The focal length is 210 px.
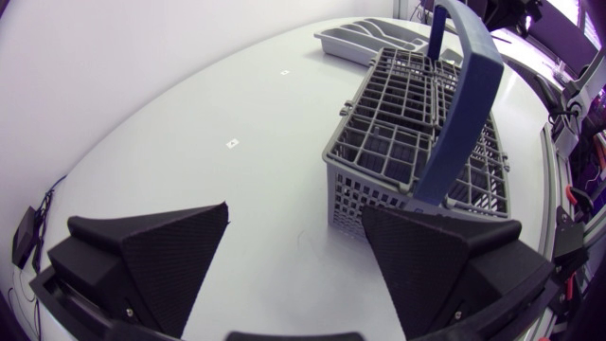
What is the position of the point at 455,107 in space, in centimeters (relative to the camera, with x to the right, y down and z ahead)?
(6.6, -1.9, 6.9)

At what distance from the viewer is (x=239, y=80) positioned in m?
0.479

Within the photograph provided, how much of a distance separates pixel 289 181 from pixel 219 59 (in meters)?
0.532

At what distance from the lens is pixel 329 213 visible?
20.5 cm

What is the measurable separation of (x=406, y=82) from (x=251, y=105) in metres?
0.291

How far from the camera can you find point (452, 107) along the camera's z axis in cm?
7.4

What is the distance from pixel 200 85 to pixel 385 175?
0.516 m

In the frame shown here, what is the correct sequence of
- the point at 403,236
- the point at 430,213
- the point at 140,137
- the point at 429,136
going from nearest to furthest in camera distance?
the point at 403,236 < the point at 430,213 < the point at 429,136 < the point at 140,137

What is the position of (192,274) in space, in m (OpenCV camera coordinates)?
(-0.038, 0.045, 0.066)

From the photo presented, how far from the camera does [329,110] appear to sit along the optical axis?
14.21 inches

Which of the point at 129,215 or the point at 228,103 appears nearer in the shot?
the point at 129,215

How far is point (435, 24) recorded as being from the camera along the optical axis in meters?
0.179

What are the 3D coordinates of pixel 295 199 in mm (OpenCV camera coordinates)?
(2, 55, 258)

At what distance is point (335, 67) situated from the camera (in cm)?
46.6

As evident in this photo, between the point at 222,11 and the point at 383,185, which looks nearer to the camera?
the point at 383,185

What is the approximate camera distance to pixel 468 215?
0.097 metres

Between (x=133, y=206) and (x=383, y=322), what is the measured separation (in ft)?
1.263

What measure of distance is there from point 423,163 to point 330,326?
0.171 m

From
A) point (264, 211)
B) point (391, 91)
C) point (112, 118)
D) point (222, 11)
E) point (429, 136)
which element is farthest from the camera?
point (222, 11)

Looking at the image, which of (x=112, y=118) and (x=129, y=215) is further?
(x=112, y=118)

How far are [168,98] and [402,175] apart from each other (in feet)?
1.891

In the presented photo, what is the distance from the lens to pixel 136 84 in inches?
18.17

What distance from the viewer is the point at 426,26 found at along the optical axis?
2.324ft
